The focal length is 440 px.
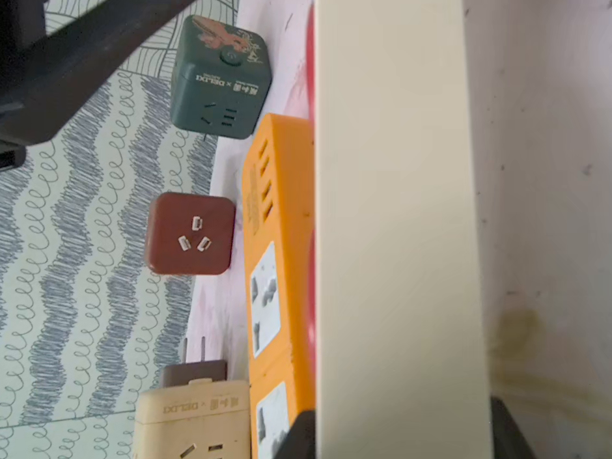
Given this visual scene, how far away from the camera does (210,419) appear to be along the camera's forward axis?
27.6cm

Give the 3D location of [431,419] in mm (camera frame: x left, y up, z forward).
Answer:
(-21, -29, 72)

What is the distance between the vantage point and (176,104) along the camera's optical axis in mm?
320

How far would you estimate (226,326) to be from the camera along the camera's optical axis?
0.372 m

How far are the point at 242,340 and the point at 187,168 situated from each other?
259 millimetres

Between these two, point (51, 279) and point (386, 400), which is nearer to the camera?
point (386, 400)

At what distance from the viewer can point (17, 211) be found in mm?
489

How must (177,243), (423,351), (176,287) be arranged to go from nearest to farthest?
(423,351) < (177,243) < (176,287)

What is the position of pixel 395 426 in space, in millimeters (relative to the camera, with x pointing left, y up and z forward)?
(-15, -30, 73)

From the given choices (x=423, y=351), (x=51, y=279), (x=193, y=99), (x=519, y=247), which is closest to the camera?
(x=423, y=351)

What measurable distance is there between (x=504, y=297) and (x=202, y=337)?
373mm

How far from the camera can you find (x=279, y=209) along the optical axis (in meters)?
0.182

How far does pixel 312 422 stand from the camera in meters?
0.090

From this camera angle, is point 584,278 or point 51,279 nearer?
point 584,278

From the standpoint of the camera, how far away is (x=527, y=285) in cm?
10.3

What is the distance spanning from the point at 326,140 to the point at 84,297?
51.9 cm

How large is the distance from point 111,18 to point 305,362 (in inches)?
4.58

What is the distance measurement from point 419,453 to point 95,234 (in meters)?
0.504

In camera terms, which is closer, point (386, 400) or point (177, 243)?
point (386, 400)

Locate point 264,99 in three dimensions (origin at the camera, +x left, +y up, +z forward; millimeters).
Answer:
(27, 90, 323)

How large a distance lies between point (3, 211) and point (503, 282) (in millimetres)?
502

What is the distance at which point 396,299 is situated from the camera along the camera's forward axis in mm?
73

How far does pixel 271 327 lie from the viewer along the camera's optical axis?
0.594 ft
